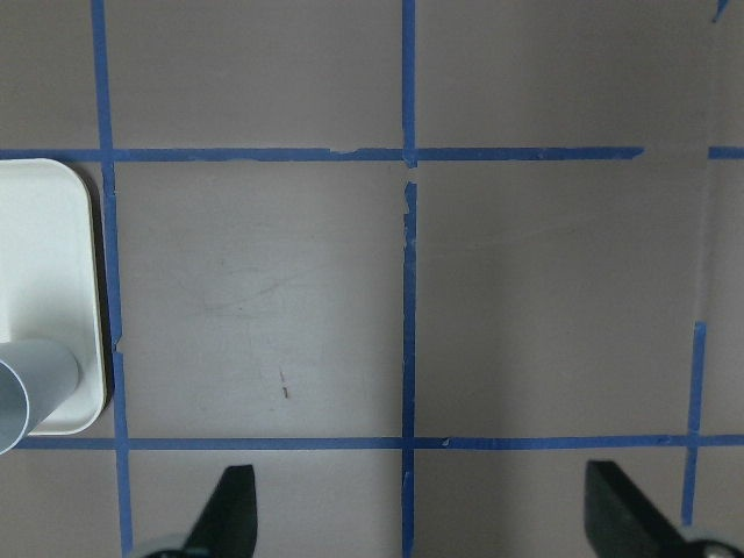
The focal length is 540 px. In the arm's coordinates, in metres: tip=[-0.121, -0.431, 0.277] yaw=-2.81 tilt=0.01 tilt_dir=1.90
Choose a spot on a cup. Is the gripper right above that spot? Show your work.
Cup: pixel (40, 374)
Where the gripper would land: (390, 311)
Error right in the image: about -0.255 m
Error up in the image: about -0.034 m
Image right, in the arm's axes = (cos(yaw), sin(yaw)) = (cos(-2.81), sin(-2.81)) = (-0.946, -0.326)
Image up, in the arm's axes = (-sin(yaw), cos(yaw)) = (0.326, -0.946)
Move = error right * image right + error up * image up = -0.255 * (-0.946, -0.326) + (-0.034) * (0.326, -0.946) = (0.230, 0.115) m
Target = tip + move = (-0.121, -0.431) + (0.230, 0.115) = (0.109, -0.316) m
Distance to move = sqrt(0.230^2 + 0.115^2) = 0.257 m
Lined up (within 0.02 m)? 0.257 >= 0.02, so no
